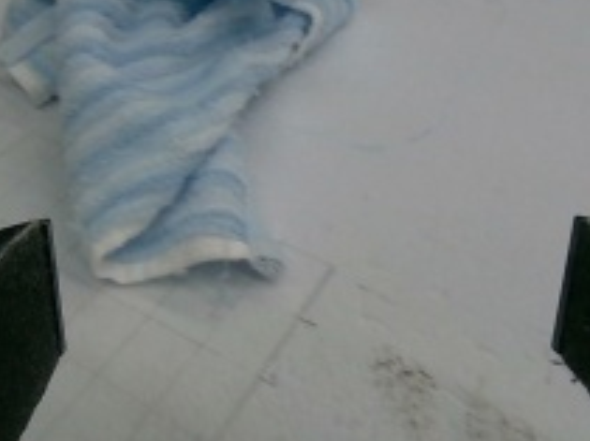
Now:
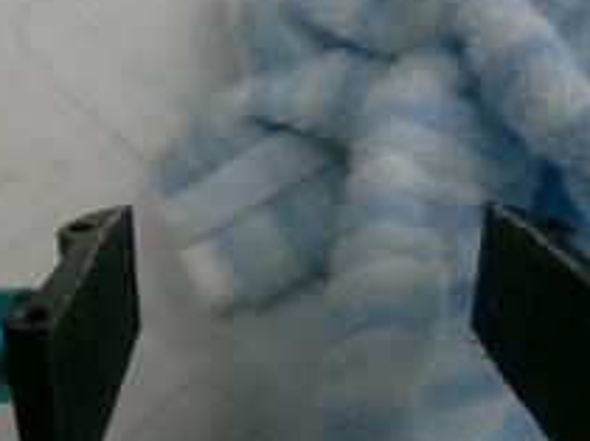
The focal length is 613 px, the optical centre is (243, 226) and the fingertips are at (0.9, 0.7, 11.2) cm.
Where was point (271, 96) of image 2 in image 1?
out of view
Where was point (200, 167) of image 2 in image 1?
[13, 28]
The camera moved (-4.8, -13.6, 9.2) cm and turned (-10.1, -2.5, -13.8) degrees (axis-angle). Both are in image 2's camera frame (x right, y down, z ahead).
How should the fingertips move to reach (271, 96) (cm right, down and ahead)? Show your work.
In image 1: out of view, so can't triangulate
Depth ~ 17.0 cm
Right of the camera = (x - centre x) * depth / focal length = (271 - 243) * 17.0 / 613 = 0.8 cm
Down from the camera = (y - centre y) * depth / focal length = (96 - 226) * 17.0 / 613 = -3.6 cm
From the fingertips = (right, down, depth) - fingertips = (0.8, -3.6, 17.0) - (0.9, 0.7, 11.2) = (-0.1, -4.3, 5.8) cm
Between the fingers? no
